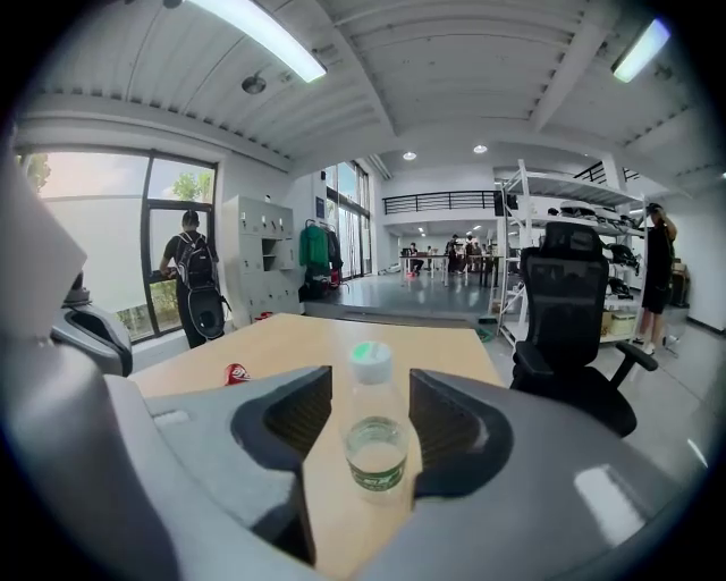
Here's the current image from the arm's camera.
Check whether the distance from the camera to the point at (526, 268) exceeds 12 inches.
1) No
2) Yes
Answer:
2) Yes
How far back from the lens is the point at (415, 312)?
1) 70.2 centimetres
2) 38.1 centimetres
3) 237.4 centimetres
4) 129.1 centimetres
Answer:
3) 237.4 centimetres
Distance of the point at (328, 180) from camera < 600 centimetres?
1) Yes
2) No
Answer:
1) Yes
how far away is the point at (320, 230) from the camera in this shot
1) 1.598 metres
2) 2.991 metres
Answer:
2) 2.991 metres
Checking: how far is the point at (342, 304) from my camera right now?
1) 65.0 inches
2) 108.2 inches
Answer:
2) 108.2 inches
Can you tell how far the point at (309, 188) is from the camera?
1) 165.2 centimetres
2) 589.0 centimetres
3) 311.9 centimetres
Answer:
3) 311.9 centimetres
